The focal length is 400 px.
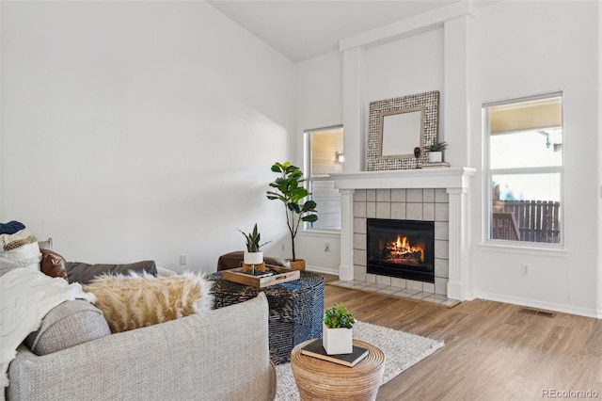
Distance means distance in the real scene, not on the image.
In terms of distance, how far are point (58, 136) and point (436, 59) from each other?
4059 millimetres

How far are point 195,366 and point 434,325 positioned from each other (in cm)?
268

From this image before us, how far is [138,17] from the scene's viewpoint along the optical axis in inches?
167

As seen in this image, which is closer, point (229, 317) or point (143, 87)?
point (229, 317)

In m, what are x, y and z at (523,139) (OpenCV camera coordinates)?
(2.33, -0.64, 4.16)

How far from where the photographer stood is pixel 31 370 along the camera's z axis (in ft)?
3.27

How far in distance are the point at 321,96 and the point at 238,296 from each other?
3.98 metres

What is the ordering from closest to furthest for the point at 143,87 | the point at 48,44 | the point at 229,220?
1. the point at 48,44
2. the point at 143,87
3. the point at 229,220

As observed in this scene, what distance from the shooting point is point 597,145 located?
360 cm

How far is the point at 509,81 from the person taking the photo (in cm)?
410

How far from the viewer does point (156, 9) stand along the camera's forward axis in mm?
4414

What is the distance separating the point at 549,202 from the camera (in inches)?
156

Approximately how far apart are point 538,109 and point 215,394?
163 inches

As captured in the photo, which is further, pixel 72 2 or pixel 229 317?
pixel 72 2

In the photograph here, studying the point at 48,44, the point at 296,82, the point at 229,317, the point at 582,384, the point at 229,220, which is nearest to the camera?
the point at 229,317

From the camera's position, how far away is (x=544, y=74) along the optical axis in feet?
12.8

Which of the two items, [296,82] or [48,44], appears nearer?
[48,44]

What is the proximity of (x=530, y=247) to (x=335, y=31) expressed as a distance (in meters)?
3.48

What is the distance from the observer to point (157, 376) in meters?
1.22

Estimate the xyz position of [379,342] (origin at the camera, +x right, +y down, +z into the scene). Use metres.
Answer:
(0.60, 1.07, 3.01)

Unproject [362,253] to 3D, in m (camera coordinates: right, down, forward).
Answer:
(0.80, 0.69, 5.18)

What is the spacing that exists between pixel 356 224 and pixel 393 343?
2.39m

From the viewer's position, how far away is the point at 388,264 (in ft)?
16.3
